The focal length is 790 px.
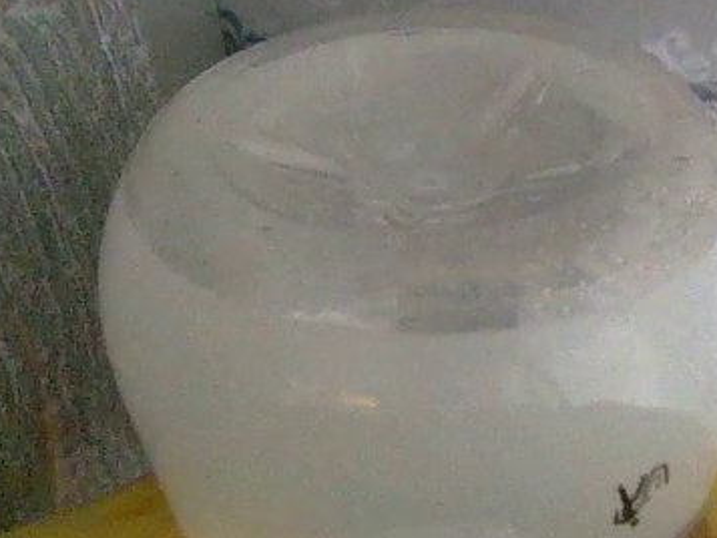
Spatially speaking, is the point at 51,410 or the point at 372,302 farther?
the point at 51,410

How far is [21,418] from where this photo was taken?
0.09 m

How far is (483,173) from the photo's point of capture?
69 mm

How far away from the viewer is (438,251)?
0.200 ft

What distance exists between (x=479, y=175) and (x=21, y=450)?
0.06m

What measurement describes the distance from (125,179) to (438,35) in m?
0.04

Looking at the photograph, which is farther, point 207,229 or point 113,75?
point 113,75

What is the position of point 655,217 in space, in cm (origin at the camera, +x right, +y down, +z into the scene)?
(2.4, -0.4, 6.3)

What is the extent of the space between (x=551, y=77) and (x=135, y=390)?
0.05 metres

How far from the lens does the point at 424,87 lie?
75 mm

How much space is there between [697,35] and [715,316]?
42 mm

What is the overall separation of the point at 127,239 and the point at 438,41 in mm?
37

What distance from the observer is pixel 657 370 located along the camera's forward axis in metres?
0.06

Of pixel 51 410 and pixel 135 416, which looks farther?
pixel 51 410

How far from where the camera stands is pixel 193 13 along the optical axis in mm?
97

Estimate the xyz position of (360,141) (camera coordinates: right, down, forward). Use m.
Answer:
(0.000, -0.012, 0.072)

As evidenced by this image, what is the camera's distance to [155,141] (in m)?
0.07

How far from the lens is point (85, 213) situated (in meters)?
0.09

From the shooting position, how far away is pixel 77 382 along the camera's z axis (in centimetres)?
9.5

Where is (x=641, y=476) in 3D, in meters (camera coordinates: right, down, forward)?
(0.021, 0.016, 0.059)
